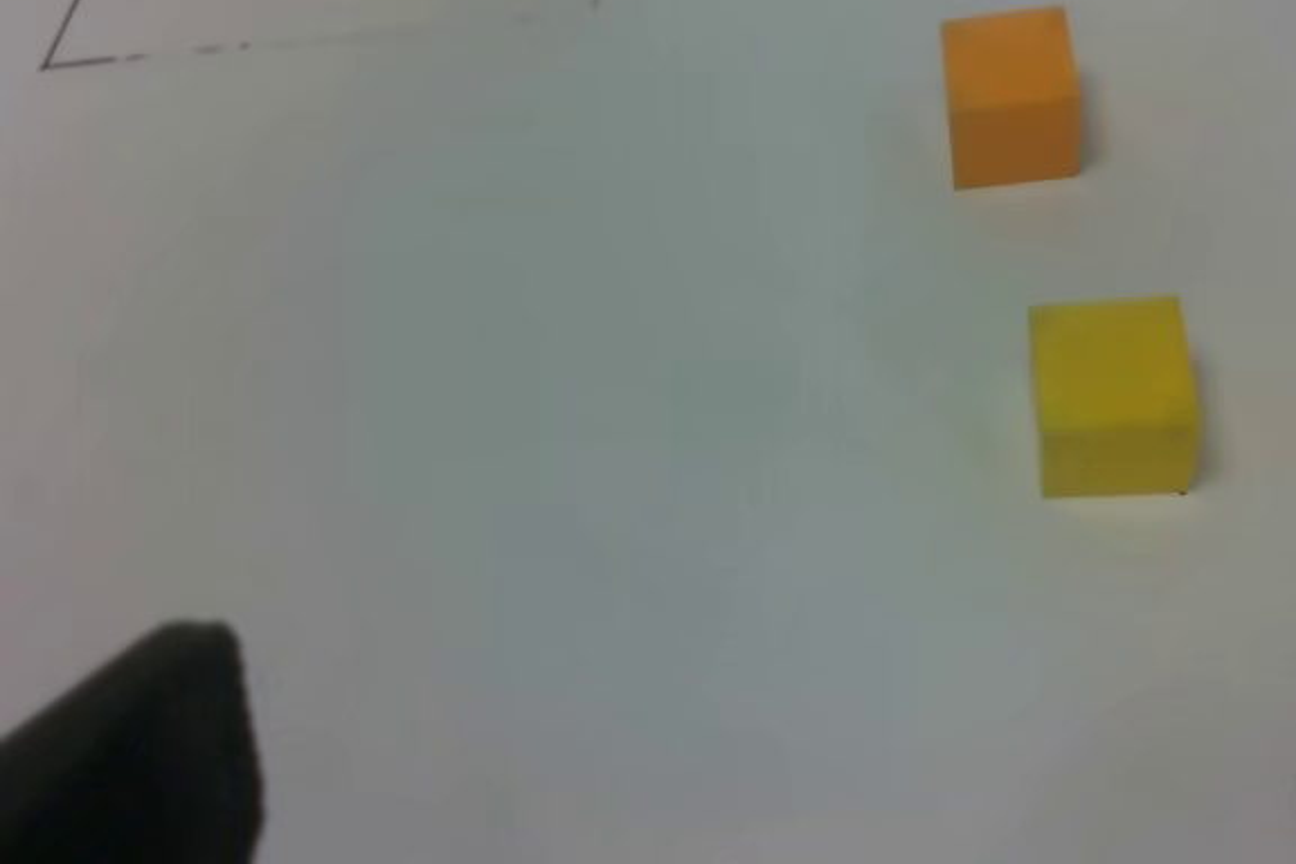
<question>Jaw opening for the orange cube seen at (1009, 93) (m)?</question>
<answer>It measures about 0.040 metres.</answer>
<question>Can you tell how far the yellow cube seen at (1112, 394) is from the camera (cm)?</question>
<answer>Approximately 35.8 centimetres.</answer>
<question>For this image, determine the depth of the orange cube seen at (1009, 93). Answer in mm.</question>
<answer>I'd estimate 429 millimetres.</answer>
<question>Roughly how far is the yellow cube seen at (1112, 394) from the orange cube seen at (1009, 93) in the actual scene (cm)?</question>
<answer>About 11.6 centimetres, straight-line.</answer>
